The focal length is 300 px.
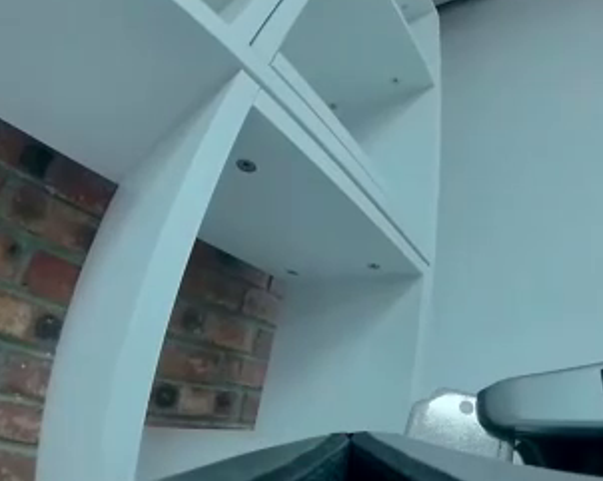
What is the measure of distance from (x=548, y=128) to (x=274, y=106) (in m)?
0.833

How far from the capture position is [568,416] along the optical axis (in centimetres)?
8.4

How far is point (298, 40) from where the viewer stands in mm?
454

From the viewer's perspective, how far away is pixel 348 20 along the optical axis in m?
0.404

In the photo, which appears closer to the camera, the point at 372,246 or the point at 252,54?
the point at 252,54

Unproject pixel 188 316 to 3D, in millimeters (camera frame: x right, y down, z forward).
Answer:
(-171, 110, 435)

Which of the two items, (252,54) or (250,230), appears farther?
(250,230)

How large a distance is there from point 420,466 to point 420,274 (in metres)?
0.278

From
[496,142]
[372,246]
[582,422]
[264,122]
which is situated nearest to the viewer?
[582,422]

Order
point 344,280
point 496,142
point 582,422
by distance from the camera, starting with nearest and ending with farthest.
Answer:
1. point 582,422
2. point 344,280
3. point 496,142

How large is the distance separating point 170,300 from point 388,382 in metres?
0.259

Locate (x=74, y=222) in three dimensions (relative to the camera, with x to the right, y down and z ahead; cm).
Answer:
(-28.3, -3.0, 34.3)

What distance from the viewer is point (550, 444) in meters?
0.101

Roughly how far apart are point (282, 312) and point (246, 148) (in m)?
0.302

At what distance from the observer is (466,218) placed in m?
0.682

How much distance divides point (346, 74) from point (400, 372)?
1.551 ft

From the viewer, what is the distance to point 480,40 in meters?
0.960

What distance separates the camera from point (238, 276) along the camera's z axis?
511mm

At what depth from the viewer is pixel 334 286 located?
0.404m

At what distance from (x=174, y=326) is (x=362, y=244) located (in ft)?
0.979

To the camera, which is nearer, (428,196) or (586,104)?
(428,196)

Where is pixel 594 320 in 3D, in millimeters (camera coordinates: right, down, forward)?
(549, 133, 401)

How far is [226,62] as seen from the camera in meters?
0.163
